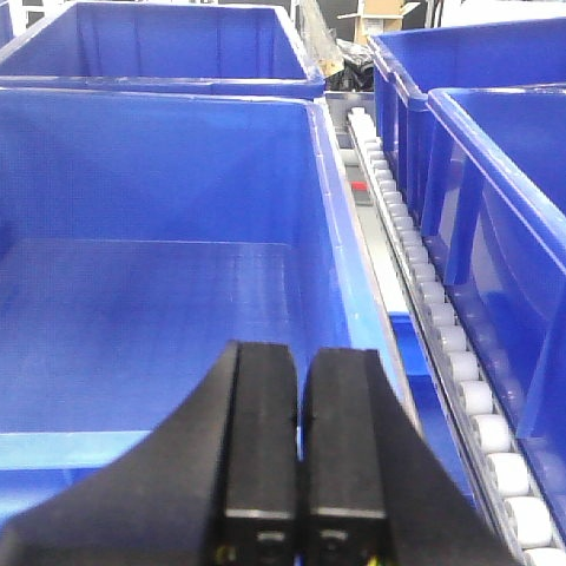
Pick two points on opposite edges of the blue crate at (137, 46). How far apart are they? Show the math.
Actual size ≈ 34.9 cm
Endpoints: (13, 41), (306, 53)
Size in the image = √((306 - 13)² + (53 - 41)²) = 293 px
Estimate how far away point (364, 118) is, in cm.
104.1
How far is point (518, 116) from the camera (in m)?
0.604
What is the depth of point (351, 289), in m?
0.292
